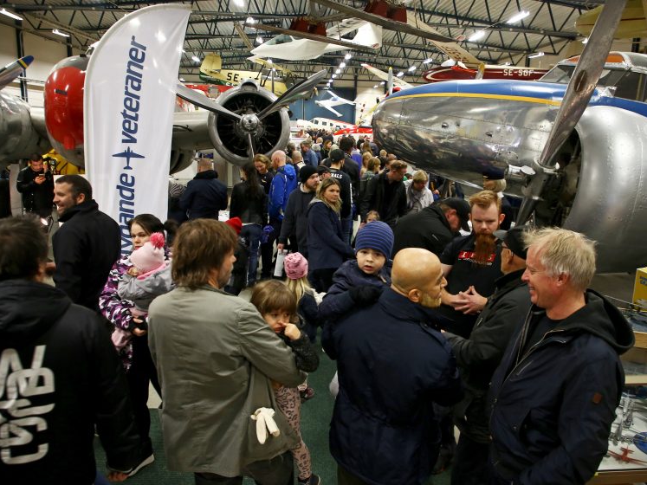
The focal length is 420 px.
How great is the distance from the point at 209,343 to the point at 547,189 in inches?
123

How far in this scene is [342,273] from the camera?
251 cm

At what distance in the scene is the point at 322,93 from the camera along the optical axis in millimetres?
49445

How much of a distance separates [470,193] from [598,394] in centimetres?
605

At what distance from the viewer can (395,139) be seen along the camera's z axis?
17.4 feet

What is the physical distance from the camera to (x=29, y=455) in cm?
149

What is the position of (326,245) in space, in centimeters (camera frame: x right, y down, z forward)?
(3, 3, 422)

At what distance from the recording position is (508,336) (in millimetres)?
1899

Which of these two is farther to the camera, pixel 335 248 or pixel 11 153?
pixel 11 153

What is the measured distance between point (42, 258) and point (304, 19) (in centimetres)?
983

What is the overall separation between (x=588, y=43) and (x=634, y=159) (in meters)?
0.88

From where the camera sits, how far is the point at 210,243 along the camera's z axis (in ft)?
5.69

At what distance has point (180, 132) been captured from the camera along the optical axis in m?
8.37

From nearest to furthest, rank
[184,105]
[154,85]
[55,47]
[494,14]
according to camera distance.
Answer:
1. [154,85]
2. [184,105]
3. [494,14]
4. [55,47]

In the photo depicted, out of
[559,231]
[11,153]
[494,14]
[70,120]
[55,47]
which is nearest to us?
[559,231]

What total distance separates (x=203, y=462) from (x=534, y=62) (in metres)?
37.1

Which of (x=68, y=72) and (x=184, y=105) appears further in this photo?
(x=184, y=105)

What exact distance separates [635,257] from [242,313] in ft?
9.86

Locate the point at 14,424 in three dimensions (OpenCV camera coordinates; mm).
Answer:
(-1083, 638, 1438)

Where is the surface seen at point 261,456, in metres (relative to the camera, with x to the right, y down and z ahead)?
(-0.28, 0.96, 1.85)

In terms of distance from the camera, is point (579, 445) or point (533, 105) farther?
point (533, 105)

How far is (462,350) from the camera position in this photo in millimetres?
2038

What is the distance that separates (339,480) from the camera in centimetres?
206
